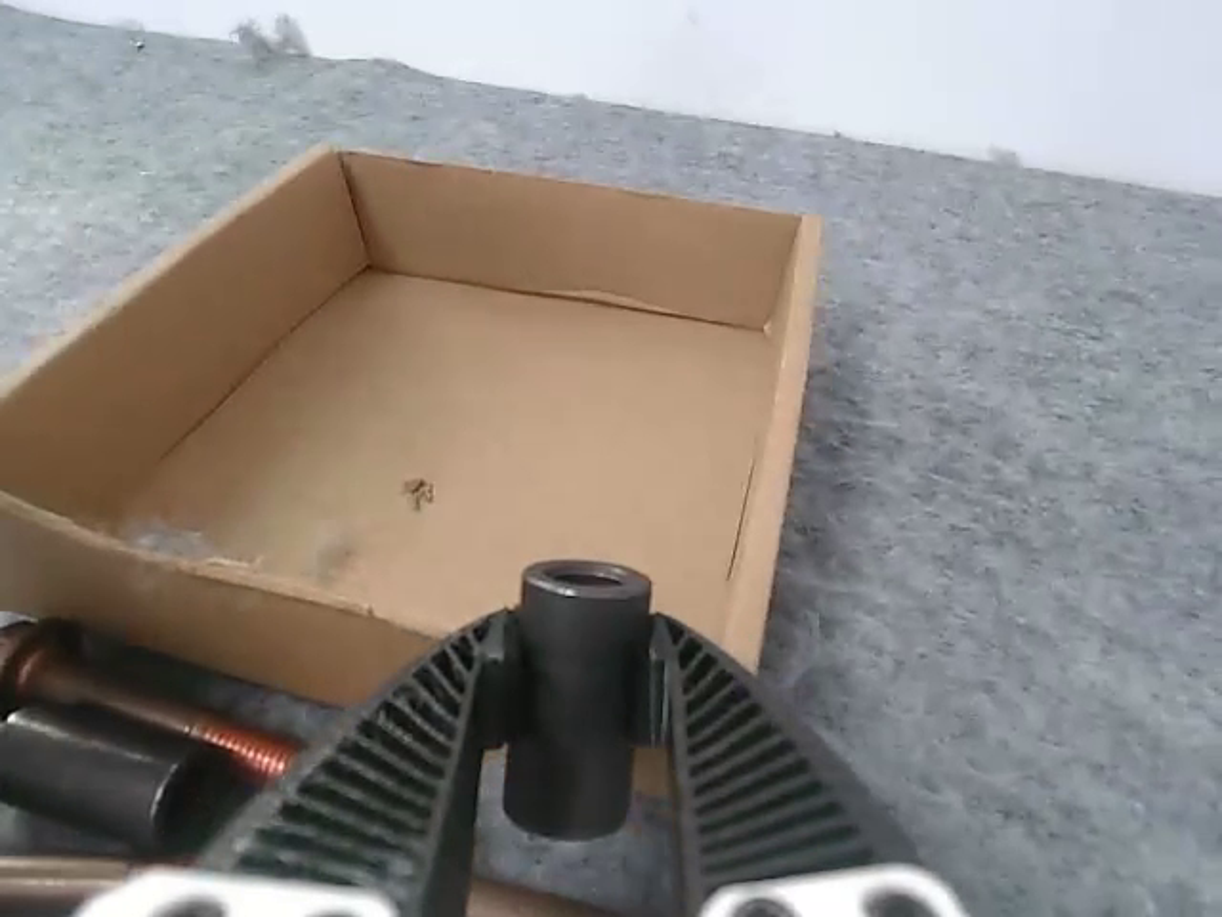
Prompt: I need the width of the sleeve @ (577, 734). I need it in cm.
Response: 1.6 centimetres

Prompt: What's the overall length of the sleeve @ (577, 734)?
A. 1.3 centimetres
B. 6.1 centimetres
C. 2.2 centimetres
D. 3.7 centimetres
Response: D.

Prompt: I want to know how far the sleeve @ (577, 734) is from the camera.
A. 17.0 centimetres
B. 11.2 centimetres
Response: B.

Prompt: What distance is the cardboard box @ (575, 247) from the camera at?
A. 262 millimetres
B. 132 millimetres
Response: A.

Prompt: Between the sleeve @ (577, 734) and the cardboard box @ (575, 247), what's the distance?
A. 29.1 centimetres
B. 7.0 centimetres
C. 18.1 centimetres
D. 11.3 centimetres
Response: C.

